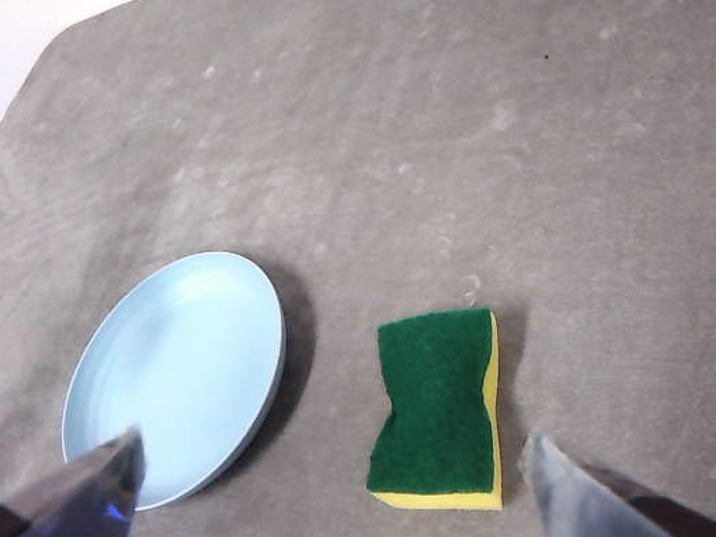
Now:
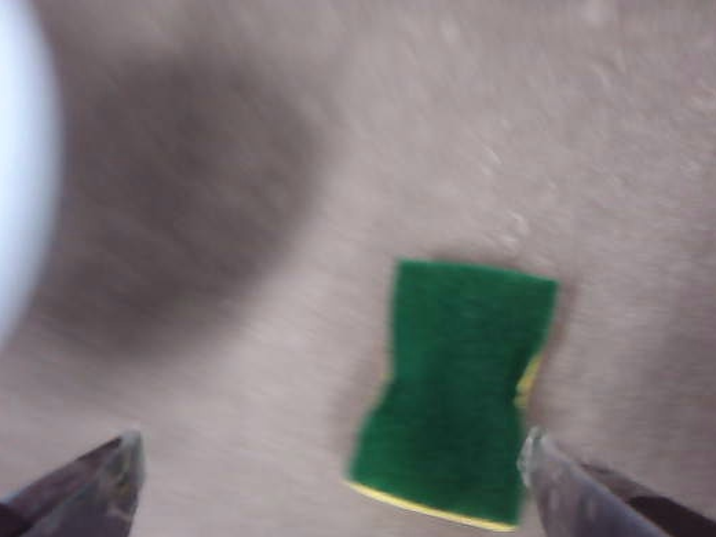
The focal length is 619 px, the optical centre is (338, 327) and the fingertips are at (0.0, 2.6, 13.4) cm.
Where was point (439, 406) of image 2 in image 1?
[420, 418]
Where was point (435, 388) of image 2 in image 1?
[415, 406]
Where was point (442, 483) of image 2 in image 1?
[430, 472]
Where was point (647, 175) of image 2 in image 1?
[562, 218]
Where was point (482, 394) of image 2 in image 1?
[448, 401]
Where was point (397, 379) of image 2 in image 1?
[391, 410]
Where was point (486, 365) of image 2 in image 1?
[447, 379]
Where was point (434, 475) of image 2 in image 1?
[423, 468]
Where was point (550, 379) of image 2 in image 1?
[518, 385]
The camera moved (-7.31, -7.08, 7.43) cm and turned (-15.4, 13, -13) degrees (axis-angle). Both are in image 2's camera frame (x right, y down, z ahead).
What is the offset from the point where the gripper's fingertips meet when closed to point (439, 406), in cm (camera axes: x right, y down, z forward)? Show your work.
In image 1: (420, 418)
Lens distortion: small
Corrected for the turn = (420, 418) rotated by (15.4, -13, 13) degrees = (276, 251)
Shift in x = 276 - 439 = -163 px
Pixels from centre = 276 - 338 = -62 px
Depth = (focal length * move right - pixels from centre * move ahead) / shift = (619 * (-7.31) - (-62) * 7.43) / (-163) = (-4524.89 - (-460.66)) / (-163) = -4064.23 / (-163) = 24.9 cm
Right of the camera = (x - centre x) * depth / focal length = (439 - 338) * 24.9 / 619 = 4.1 cm
Down from the camera = (y - centre y) * depth / focal length = (406 - 327) * 24.9 / 619 = 3.2 cm
Offset = (right, down, depth) - fingertips = (4.1, 3.2, 24.9) - (0.0, 2.6, 13.4) = (4.1, 0.6, 11.5) cm
Is that point where the fingertips would close? no
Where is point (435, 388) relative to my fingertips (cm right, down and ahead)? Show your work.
In image 1: (415, 406)
Lens distortion: small
Corrected for the turn = (415, 406) rotated by (15.4, -13, 13) degrees = (274, 239)
Shift in x = 274 - 435 = -161 px
Pixels from centre = 274 - 338 = -64 px
Depth = (focal length * move right - pixels from centre * move ahead) / shift = (619 * (-7.31) - (-64) * 7.43) / (-161) = (-4524.89 - (-475.52)) / (-161) = -4049.37 / (-161) = 25.2 cm
Right of the camera = (x - centre x) * depth / focal length = (435 - 338) * 25.2 / 619 = 3.9 cm
Down from the camera = (y - centre y) * depth / focal length = (388 - 327) * 25.2 / 619 = 2.5 cm
Offset = (right, down, depth) - fingertips = (3.9, 2.5, 25.2) - (0.0, 2.6, 13.4) = (3.9, -0.1, 11.8) cm
Is that point where the fingertips would close? no
